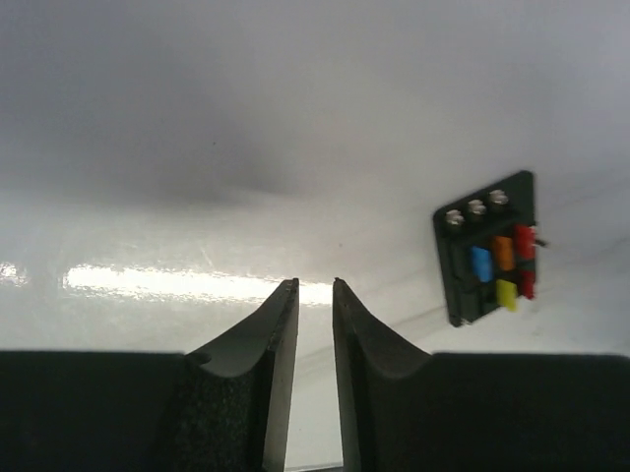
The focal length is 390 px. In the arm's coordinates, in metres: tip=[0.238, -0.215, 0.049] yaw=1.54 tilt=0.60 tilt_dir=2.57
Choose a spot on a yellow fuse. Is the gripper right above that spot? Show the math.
Yellow fuse: pixel (506, 289)
Spot straight below the gripper: (271, 241)
Offset right in the image ≈ 0.130 m
Offset up in the image ≈ -0.037 m
Image right, in the arm's axes = (cos(yaw), sin(yaw)) = (cos(1.54), sin(1.54)) = (0.031, 1.000)
Image up, in the arm's axes = (-sin(yaw), cos(yaw)) = (-1.000, 0.031)
Move = offset right × image right + offset up × image up = 0.130 × (0.031, 1.000) + (-0.037) × (-1.000, 0.031) = (0.041, 0.129) m
Goal = tip + move = (0.238, -0.215) + (0.041, 0.129) = (0.279, -0.086) m
Length of the move = √(0.041² + 0.129²) = 0.135 m
Lined up (within 0.02 m)? 0.135 ≥ 0.02, so no
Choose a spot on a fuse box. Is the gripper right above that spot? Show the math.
Fuse box: pixel (484, 230)
Spot straight below the gripper: (271, 241)
Offset right in the image ≈ 0.114 m
Offset up in the image ≈ -0.001 m
Image right, in the arm's axes = (cos(yaw), sin(yaw)) = (cos(1.54), sin(1.54)) = (0.031, 1.000)
Image up, in the arm's axes = (-sin(yaw), cos(yaw)) = (-1.000, 0.031)
Move = offset right × image right + offset up × image up = 0.114 × (0.031, 1.000) + (-0.001) × (-1.000, 0.031) = (0.005, 0.114) m
Goal = tip + move = (0.238, -0.215) + (0.005, 0.114) = (0.243, -0.101) m
Length of the move = √(0.005² + 0.114²) = 0.114 m
Lined up (within 0.02 m)? 0.114 ≥ 0.02, so no
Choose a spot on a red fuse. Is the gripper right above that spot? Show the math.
Red fuse: pixel (524, 233)
Spot straight below the gripper: (271, 241)
Offset right in the image ≈ 0.135 m
Offset up in the image ≈ -0.003 m
Image right, in the arm's axes = (cos(yaw), sin(yaw)) = (cos(1.54), sin(1.54)) = (0.031, 1.000)
Image up, in the arm's axes = (-sin(yaw), cos(yaw)) = (-1.000, 0.031)
Move = offset right × image right + offset up × image up = 0.135 × (0.031, 1.000) + (-0.003) × (-1.000, 0.031) = (0.007, 0.135) m
Goal = tip + move = (0.238, -0.215) + (0.007, 0.135) = (0.245, -0.080) m
Length of the move = √(0.007² + 0.135²) = 0.135 m
Lined up (within 0.02 m)? 0.135 ≥ 0.02, so no
